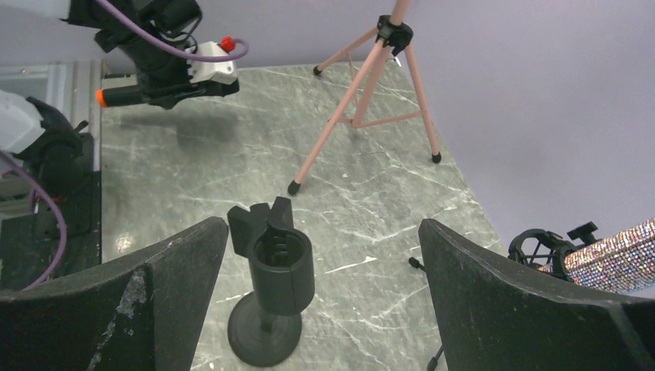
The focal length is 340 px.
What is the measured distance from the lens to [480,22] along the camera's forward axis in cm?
66.4

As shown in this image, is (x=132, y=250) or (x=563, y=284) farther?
(x=132, y=250)

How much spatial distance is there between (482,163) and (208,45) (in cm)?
56.8

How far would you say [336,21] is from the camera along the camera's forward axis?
801 millimetres

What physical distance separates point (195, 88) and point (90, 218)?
267 mm

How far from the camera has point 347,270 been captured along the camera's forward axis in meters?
0.584

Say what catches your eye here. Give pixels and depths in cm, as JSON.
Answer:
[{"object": "clip", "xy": [283, 280], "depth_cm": 21.4}, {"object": "microphone", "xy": [147, 94], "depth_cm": 52.4}]

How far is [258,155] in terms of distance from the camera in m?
0.668

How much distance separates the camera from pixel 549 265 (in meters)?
0.278

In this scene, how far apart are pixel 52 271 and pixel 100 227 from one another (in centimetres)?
8.6

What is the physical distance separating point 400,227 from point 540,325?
1.960ft

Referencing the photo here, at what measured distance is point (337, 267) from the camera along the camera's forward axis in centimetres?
58.2

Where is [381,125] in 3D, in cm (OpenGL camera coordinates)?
(11.1, 13.6, -78.1)

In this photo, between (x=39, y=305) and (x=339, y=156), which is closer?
(x=39, y=305)

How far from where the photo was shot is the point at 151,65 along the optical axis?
47.1 cm

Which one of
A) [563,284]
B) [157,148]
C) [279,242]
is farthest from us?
[157,148]

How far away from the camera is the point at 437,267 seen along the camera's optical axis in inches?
4.86

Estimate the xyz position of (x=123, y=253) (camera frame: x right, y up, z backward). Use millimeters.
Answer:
(-329, -109, -522)
